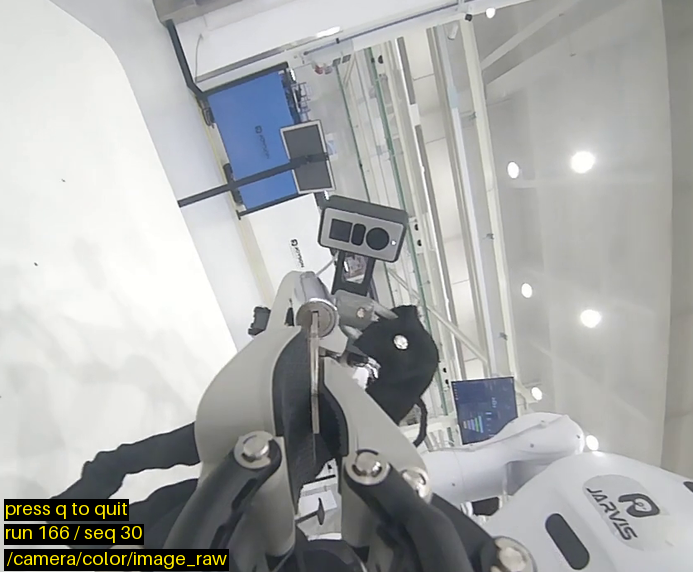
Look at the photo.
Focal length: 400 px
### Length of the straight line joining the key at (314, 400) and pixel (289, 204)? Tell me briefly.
Approximately 14.7 feet.

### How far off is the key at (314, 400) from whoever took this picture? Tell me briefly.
That's 0.4 feet.

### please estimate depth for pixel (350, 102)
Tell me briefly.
I'd estimate 17.3 feet.

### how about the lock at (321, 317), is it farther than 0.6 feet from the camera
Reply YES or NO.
NO

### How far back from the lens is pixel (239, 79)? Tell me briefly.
It's about 13.7 feet away.

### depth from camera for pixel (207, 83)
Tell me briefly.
Its depth is about 13.4 feet.

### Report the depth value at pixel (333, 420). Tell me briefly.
The camera is 0.4 feet from pixel (333, 420).

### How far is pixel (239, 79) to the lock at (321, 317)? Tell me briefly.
It comes to 15.2 feet.

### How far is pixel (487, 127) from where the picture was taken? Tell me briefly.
Around 16.3 feet.

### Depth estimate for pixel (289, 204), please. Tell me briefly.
That's 14.6 feet.

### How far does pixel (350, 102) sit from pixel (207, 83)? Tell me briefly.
They're about 6.1 feet apart.

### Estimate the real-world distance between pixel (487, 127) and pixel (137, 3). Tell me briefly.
They're about 12.2 feet apart.

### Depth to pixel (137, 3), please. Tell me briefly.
About 11.0 feet from the camera.

